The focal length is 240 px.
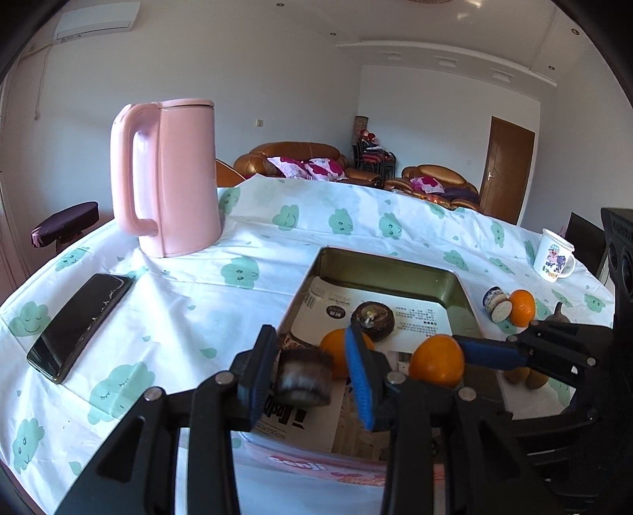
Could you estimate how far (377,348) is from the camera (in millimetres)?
189

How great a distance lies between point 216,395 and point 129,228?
9.75 inches

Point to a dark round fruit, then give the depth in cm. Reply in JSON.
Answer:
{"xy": [372, 319], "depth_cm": 18.9}

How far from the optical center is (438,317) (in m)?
0.226

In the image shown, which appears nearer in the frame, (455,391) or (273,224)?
(455,391)

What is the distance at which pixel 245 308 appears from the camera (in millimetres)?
221

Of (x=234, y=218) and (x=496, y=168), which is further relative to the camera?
(x=496, y=168)

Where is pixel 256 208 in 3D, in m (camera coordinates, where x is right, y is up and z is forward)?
(-0.095, 0.111, 0.415)

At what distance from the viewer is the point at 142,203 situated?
0.832ft

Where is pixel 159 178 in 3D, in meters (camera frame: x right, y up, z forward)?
(-0.189, 0.117, 0.245)

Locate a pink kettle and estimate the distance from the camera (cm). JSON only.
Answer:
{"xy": [170, 178], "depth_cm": 25.6}

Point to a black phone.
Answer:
(81, 319)

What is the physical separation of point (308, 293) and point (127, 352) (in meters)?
0.177

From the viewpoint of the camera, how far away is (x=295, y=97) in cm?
274.9

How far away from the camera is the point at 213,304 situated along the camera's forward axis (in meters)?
0.218

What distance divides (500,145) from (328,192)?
4.473 meters

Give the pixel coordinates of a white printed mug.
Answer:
(554, 260)

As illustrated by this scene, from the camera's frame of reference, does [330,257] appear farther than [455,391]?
Yes

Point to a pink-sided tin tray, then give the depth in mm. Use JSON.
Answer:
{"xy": [455, 283], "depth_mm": 216}

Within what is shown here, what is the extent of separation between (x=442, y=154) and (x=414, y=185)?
1160 mm

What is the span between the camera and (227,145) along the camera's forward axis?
2313 millimetres

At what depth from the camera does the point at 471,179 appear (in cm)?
332.0
